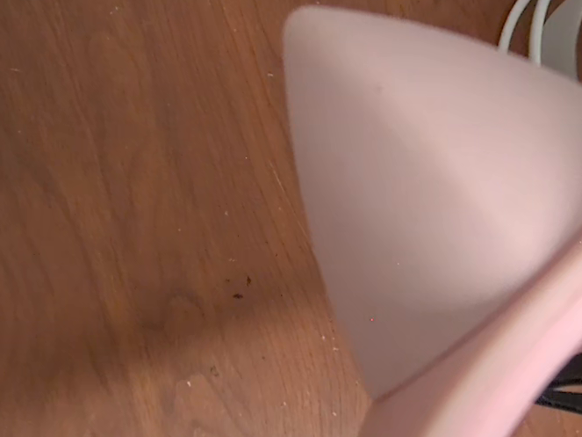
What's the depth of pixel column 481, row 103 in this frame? Maybe 69 mm.
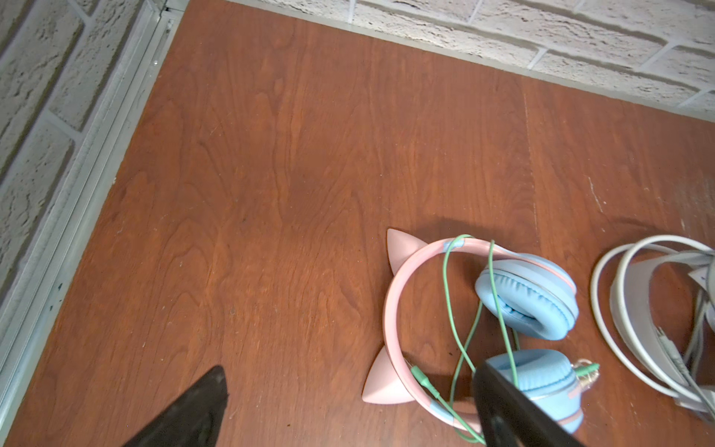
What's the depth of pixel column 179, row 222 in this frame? Maybe 276 mm.
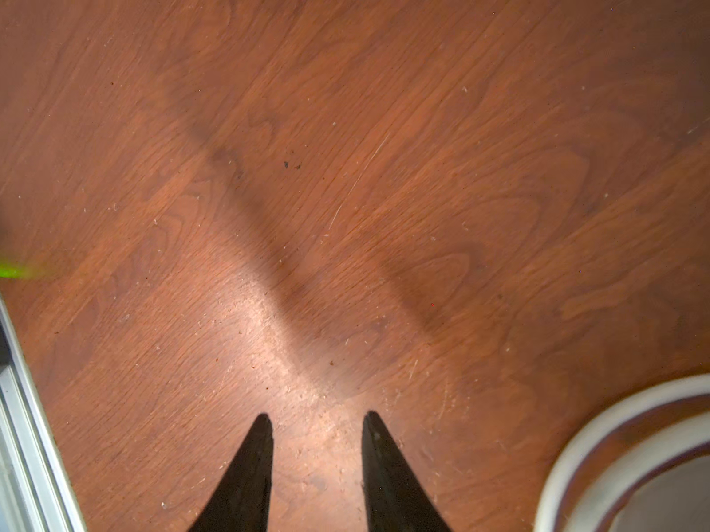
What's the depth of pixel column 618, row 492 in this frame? Maybe 110 mm.
